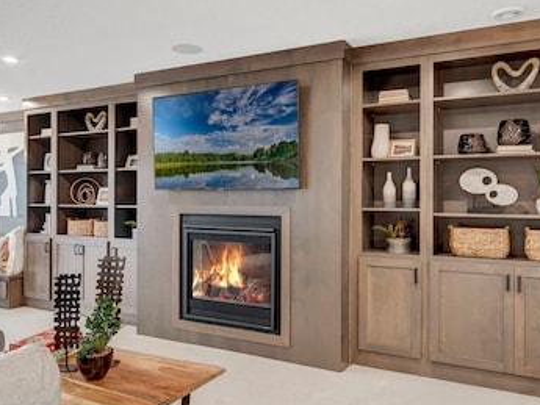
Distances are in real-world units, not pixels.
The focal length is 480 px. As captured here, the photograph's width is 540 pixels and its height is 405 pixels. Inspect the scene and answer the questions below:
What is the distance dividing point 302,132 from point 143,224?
184cm

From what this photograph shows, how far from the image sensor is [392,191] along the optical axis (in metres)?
3.65

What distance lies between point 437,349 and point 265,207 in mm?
1662

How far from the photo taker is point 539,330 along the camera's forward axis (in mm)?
3027

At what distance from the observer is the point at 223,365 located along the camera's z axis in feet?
12.2

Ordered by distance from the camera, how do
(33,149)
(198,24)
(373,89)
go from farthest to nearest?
(33,149)
(373,89)
(198,24)

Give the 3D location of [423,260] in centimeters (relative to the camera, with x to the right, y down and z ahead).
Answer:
(110, 41, 341)

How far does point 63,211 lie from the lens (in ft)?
18.9

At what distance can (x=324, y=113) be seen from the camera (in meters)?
3.60

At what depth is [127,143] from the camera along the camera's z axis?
17.6ft

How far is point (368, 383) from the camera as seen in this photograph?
10.8 feet

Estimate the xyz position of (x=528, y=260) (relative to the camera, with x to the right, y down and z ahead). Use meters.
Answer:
(1.72, 0.38, 3.14)

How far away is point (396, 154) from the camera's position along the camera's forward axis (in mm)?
3644

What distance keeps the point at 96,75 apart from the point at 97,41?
1131mm

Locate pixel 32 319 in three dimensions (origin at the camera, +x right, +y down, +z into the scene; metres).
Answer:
(-2.45, 1.21, 5.14)

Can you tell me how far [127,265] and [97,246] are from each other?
46 cm

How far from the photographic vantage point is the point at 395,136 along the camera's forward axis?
151 inches

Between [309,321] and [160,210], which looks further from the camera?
[160,210]

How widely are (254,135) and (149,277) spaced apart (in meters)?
1.72

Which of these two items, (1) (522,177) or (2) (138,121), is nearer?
(1) (522,177)

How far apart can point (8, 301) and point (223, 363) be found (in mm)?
3224

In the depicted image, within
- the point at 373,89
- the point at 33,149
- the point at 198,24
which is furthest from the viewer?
the point at 33,149
